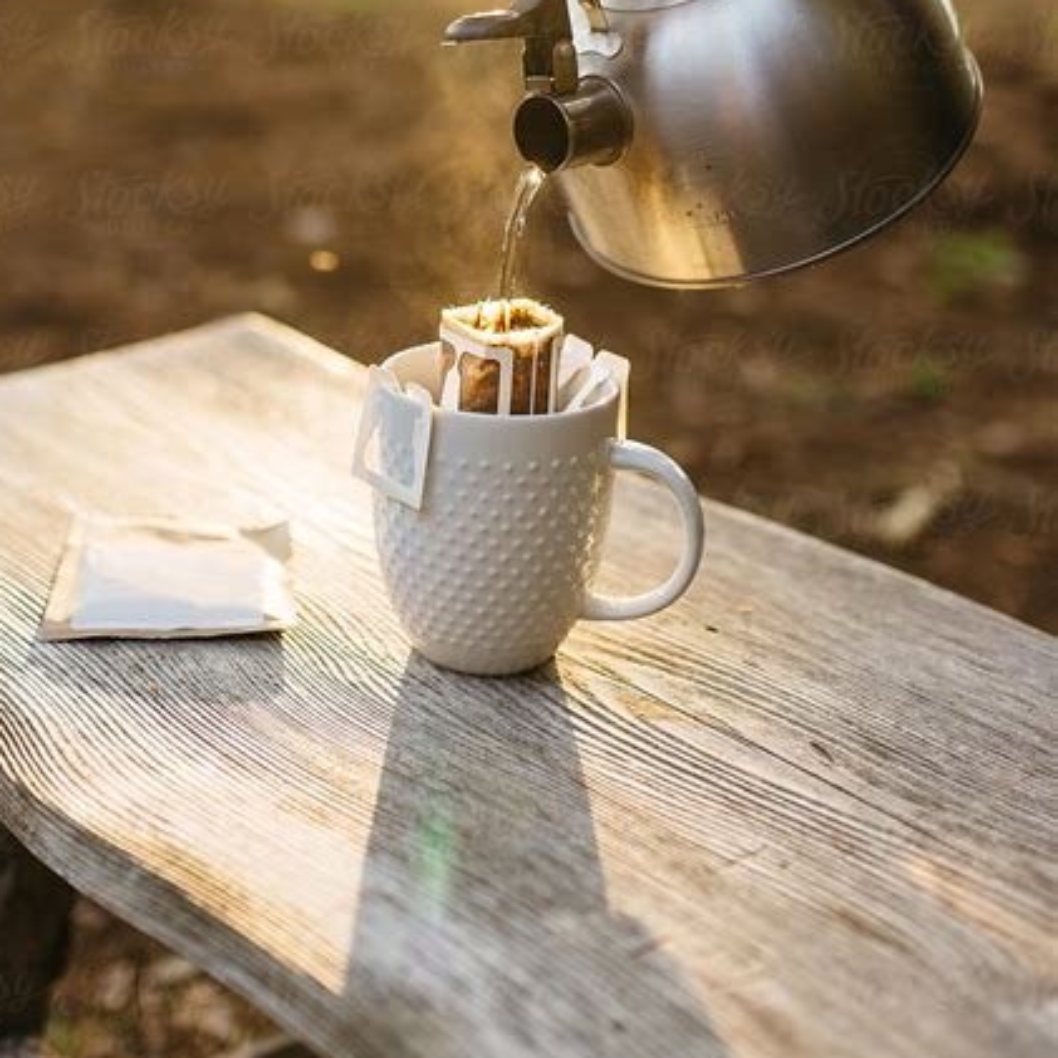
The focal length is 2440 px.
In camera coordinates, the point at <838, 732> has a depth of 873 millimeters.
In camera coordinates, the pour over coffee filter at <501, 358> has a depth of 886 millimeters.
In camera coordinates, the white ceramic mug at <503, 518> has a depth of 877 millimeters.
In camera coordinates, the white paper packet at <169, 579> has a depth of 955 millimeters.
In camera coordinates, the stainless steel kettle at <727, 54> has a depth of 879 millimeters.
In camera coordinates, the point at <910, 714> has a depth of 884 millimeters.
